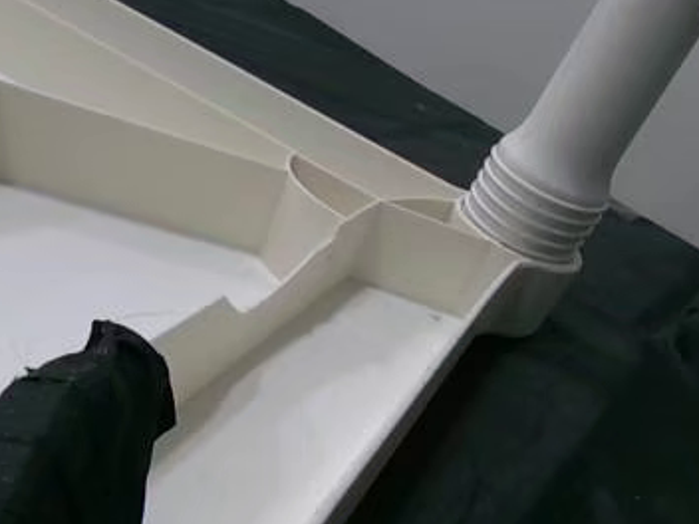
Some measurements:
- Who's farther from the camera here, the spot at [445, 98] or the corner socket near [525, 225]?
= spot at [445, 98]
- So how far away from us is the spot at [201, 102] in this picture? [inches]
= 13.5
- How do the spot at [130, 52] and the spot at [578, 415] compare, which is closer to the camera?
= spot at [578, 415]
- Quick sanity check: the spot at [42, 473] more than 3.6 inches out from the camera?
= no
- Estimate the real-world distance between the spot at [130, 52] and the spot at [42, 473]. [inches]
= 13.3
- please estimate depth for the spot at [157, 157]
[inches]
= 11.2
